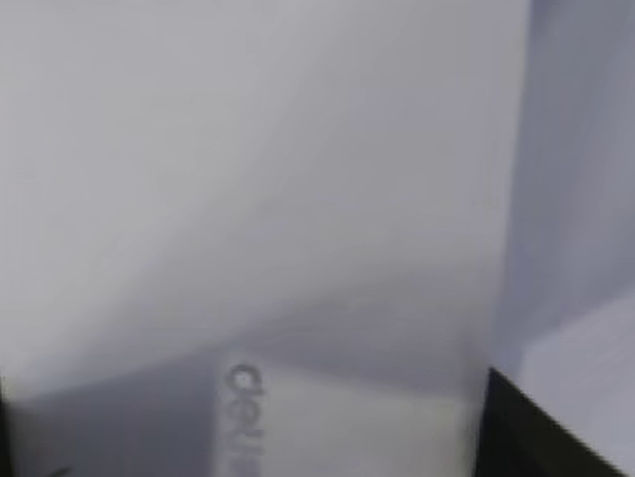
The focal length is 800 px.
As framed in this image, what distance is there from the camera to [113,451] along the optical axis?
99mm

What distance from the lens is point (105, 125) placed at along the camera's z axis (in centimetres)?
8.5

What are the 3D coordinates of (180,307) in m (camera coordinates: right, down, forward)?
(-0.016, 0.008, 0.092)

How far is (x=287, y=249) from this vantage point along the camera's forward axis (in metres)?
0.091

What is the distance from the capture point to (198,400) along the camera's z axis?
9.7cm

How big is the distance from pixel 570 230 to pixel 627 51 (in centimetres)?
3.3

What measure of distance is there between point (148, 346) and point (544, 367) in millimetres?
96

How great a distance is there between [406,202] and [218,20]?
28 millimetres

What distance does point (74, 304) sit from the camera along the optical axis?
0.092 m

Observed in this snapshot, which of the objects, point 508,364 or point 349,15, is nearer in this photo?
point 349,15

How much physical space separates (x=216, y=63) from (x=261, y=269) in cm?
2.4

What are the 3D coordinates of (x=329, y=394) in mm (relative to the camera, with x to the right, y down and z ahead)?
(1, 19, 98)

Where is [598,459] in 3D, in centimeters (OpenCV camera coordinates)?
(3.1, 2.5, 9.3)

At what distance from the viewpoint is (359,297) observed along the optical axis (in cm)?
9.3

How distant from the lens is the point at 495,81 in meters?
0.085

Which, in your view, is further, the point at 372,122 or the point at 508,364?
the point at 508,364

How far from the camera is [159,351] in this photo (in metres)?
0.094

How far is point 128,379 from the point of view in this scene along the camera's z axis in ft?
0.314

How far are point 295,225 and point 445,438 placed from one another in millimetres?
34

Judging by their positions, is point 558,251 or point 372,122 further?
point 558,251
